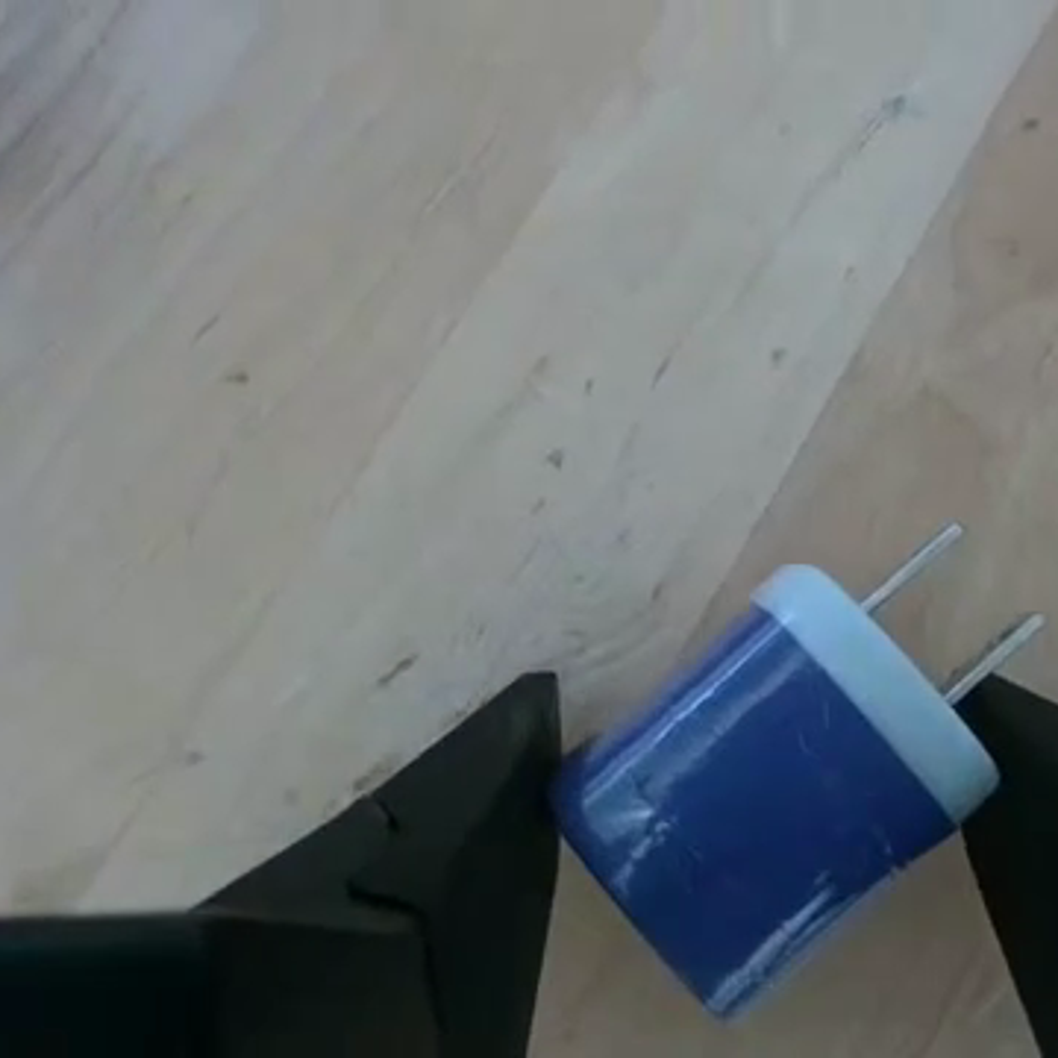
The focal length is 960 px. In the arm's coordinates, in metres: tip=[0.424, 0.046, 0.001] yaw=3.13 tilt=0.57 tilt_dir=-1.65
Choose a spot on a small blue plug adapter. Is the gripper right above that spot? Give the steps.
Small blue plug adapter: pixel (750, 794)
Going straight down, the gripper lands at: (751, 705)
Error right in the picture: about -0.004 m
Error up in the picture: about -0.009 m
Picture right, in the arm's axes = (cos(yaw), sin(yaw)) = (cos(3.13), sin(3.13)) = (-1.000, 0.012)
Picture up, in the arm's axes = (-sin(yaw), cos(yaw)) = (-0.012, -1.000)
Move = error right * picture right + error up * picture up = -0.004 * (-1.000, 0.012) + (-0.009) * (-0.012, -1.000) = (0.004, 0.009) m
New position = tip + move = (0.424, 0.046) + (0.004, 0.009) = (0.428, 0.055) m
Length of the move = sqrt(0.004^2 + 0.009^2) = 0.010 m
Lined up (within 0.02 m)? 0.010 < 0.02, so yes
